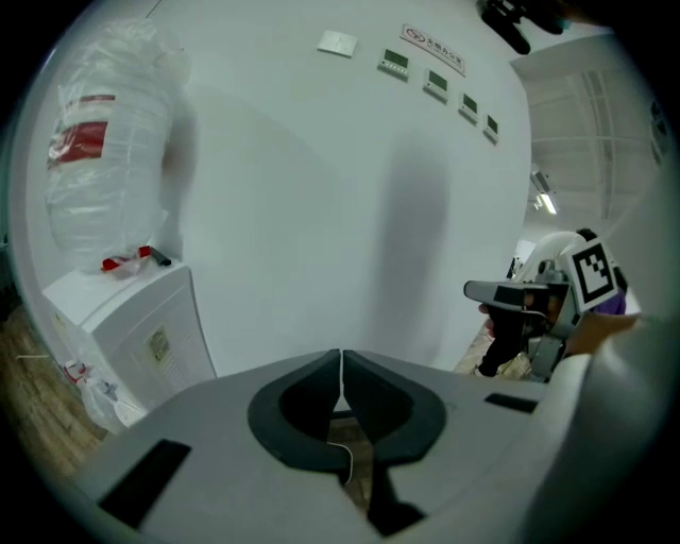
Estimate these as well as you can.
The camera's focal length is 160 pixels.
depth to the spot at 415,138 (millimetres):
317
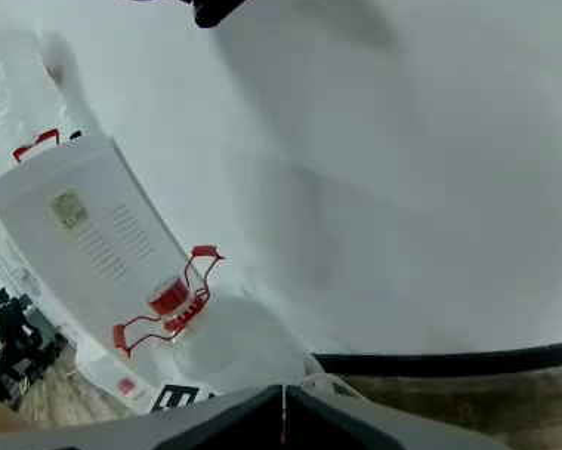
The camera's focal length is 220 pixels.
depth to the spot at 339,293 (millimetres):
420
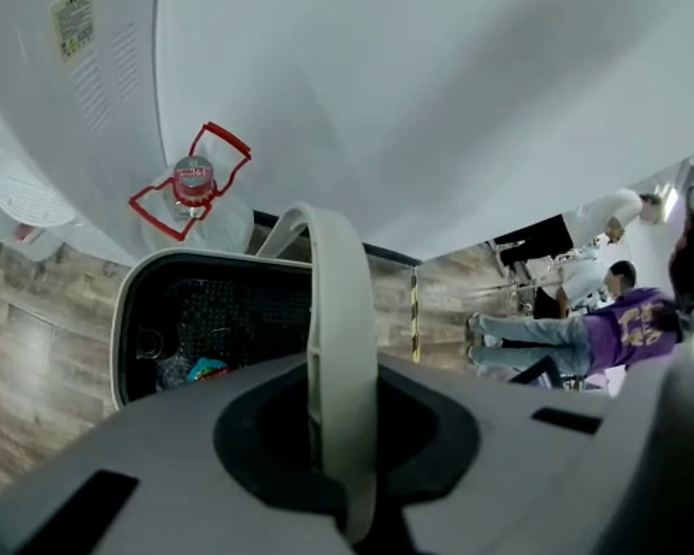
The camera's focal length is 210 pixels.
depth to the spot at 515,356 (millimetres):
1251
